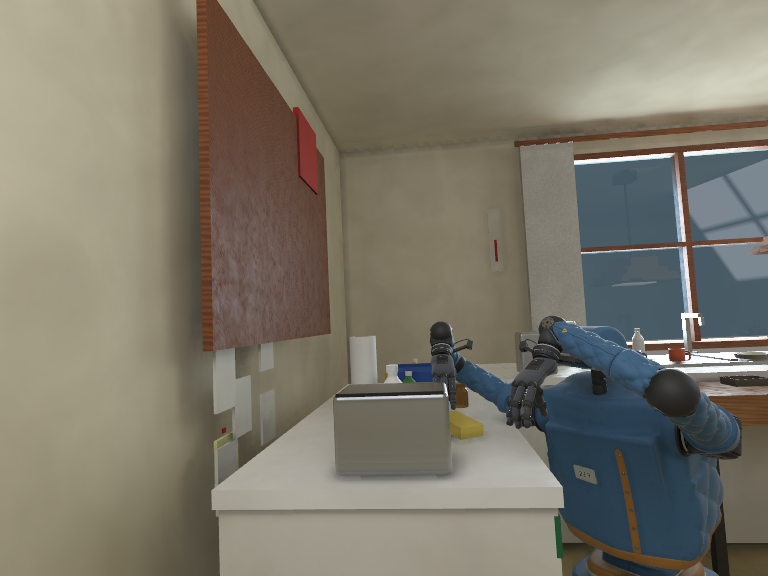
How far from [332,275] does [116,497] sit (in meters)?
2.499

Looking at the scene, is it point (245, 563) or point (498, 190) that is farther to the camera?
point (498, 190)

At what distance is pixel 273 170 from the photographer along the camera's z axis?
6.103 feet

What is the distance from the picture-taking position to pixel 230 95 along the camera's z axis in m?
1.479

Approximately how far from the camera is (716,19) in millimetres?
2379

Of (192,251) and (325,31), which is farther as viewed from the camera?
(325,31)

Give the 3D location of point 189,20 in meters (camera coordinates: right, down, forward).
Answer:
(-0.625, -0.859, 1.491)

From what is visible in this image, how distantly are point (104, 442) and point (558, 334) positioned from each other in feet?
3.437

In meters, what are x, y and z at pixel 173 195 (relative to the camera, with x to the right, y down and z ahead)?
(-0.608, -0.267, 1.341)

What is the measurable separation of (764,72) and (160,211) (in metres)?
3.650

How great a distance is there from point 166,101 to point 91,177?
43.1 cm

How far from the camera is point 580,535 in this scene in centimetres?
135.0

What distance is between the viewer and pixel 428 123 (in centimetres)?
348.1

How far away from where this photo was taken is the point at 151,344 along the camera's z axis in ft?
3.932

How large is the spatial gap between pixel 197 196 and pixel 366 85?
176.6cm

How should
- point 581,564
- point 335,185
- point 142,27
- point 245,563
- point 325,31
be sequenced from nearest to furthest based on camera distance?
point 245,563 → point 142,27 → point 581,564 → point 325,31 → point 335,185

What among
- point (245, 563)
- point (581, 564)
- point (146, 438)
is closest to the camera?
point (245, 563)

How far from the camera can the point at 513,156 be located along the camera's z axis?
3.844 meters

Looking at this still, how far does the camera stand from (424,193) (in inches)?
153.60

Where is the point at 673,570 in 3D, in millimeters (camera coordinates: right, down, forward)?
(734, 716, 1177)

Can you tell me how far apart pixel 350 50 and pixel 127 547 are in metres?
2.396

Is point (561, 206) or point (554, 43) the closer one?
point (554, 43)

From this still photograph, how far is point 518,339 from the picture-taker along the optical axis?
2.621 meters
